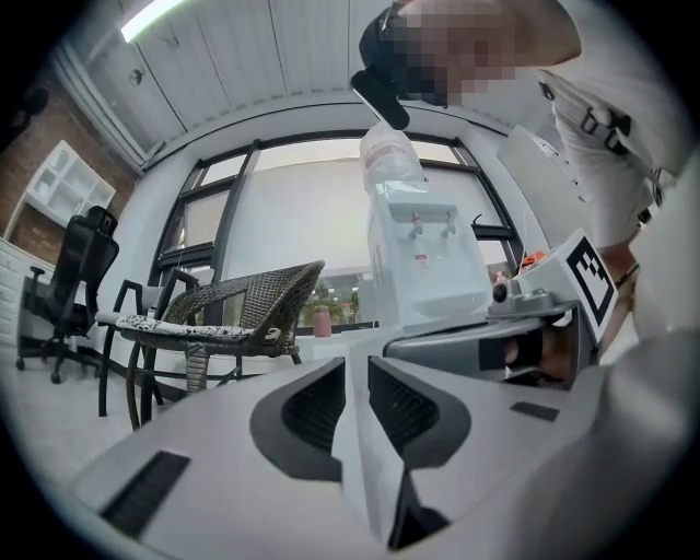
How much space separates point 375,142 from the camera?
63.7 centimetres

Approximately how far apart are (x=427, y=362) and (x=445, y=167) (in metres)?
2.035

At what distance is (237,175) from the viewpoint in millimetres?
1295

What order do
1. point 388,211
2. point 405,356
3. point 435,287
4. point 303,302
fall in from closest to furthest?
1. point 405,356
2. point 303,302
3. point 435,287
4. point 388,211

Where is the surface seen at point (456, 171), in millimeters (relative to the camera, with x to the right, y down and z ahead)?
(1124, -1181, 1441)

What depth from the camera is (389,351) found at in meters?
0.102

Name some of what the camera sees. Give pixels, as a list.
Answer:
- clear bottle (388, 165)
- tall window (296, 235)
- white water dispenser (421, 264)

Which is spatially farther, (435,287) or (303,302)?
(435,287)

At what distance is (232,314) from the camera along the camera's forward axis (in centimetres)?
107.0

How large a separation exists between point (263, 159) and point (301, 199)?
96.6 centimetres

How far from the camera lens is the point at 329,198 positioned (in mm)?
1300

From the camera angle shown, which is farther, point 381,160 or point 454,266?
point 381,160

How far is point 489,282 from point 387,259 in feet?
1.025

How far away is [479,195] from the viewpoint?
53.93 inches

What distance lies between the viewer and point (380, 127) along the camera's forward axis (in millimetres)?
638

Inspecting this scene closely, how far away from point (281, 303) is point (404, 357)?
0.759 ft

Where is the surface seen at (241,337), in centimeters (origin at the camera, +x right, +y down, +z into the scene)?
(-17.4, 9.1, 21.7)

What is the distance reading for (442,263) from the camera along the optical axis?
0.441m
